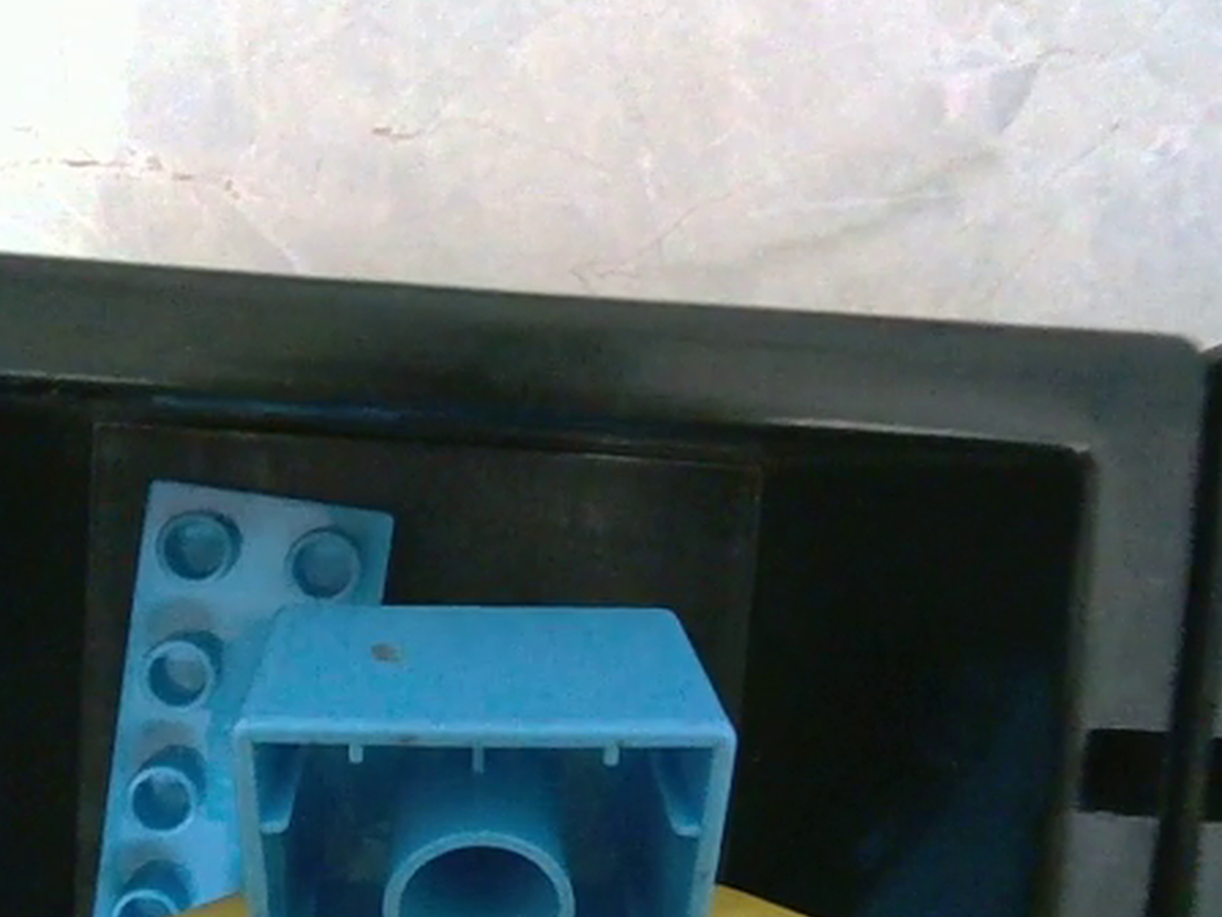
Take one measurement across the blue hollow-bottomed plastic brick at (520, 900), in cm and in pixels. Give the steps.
Physical size ~ 3.0 cm
Opposite edges: (249, 900), (710, 900)
Size in pixels = 710 - 249 = 461 px
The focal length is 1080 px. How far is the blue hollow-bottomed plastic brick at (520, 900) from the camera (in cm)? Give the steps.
Distance = focal length * physical size / size in pixels = 1080 * 3.0 / 461 = 7.0 cm
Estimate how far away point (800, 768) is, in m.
0.135
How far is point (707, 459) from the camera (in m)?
0.156
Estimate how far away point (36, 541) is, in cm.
13.3
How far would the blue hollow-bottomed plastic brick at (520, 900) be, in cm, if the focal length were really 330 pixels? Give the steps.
Distance = focal length * physical size / size in pixels = 330 * 3.0 / 461 = 2.1 cm
